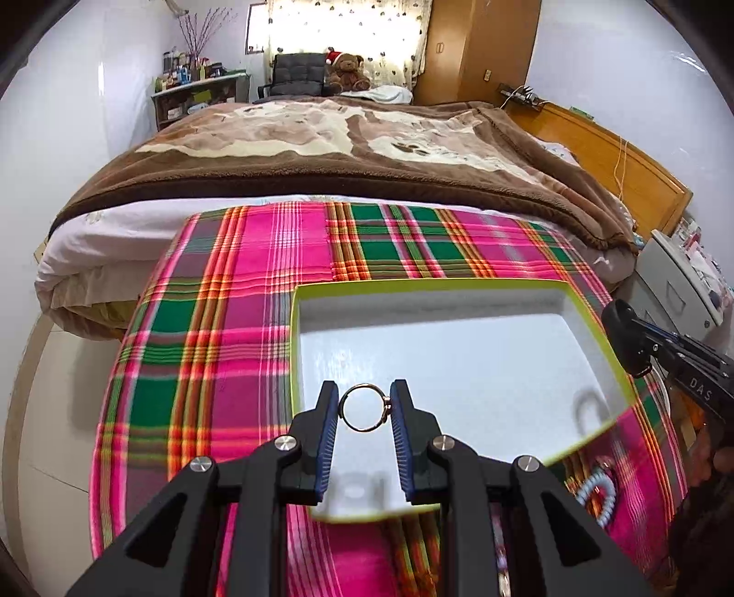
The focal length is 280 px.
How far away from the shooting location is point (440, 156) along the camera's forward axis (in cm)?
76.6

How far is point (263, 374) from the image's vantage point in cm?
18.0

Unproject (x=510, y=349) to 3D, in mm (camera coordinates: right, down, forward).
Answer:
(126, 28, 216)

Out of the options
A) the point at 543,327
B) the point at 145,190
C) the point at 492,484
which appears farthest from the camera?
the point at 145,190

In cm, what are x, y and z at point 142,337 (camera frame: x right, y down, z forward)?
(-17.8, 1.7, 17.7)

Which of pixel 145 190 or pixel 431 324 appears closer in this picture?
pixel 431 324

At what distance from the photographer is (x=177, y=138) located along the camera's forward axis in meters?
0.552

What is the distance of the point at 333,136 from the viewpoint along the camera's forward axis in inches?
29.14

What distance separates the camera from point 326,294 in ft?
0.662

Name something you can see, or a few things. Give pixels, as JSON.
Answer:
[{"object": "thin metal ring", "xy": [364, 408]}, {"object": "brown blanket", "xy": [344, 152]}]

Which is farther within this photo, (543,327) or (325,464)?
(543,327)

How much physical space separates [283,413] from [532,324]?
233 millimetres

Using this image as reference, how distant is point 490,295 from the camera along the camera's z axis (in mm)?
234

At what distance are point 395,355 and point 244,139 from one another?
76.1cm

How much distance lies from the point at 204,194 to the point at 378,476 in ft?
1.581

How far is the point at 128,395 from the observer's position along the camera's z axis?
0.146m

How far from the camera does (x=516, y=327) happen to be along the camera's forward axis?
0.233 meters

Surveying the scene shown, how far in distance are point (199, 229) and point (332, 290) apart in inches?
7.85
